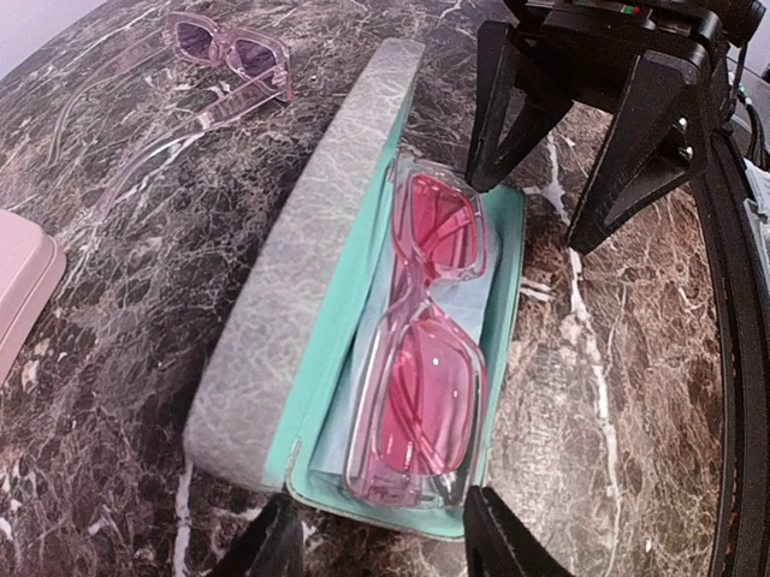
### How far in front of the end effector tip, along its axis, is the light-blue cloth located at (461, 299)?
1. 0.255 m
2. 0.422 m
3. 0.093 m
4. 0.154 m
3

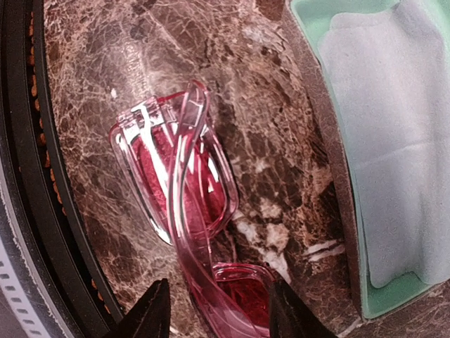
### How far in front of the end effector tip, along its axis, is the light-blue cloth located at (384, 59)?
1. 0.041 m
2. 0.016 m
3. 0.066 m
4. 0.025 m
1

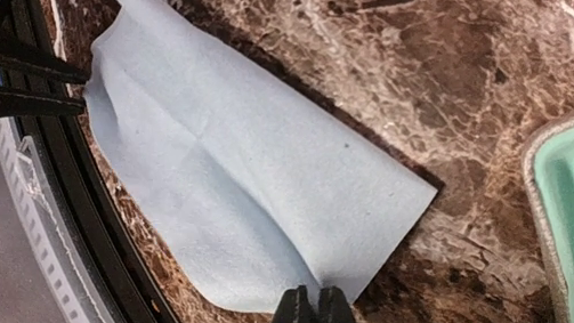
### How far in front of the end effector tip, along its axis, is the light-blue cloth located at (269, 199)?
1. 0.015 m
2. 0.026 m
2

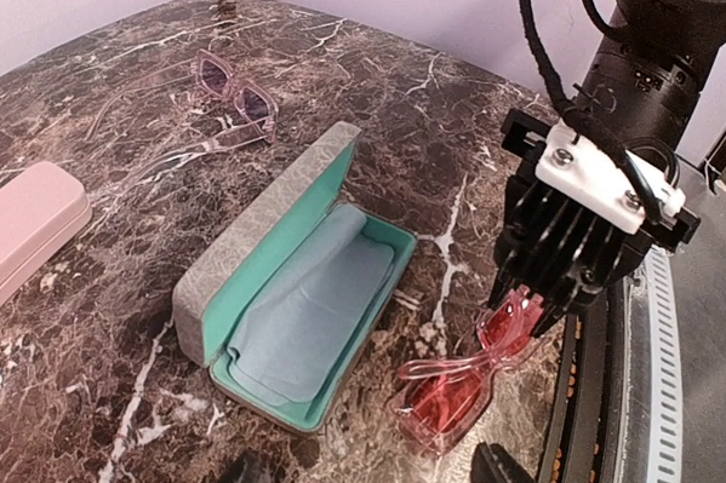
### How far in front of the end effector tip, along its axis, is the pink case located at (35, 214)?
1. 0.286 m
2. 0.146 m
2

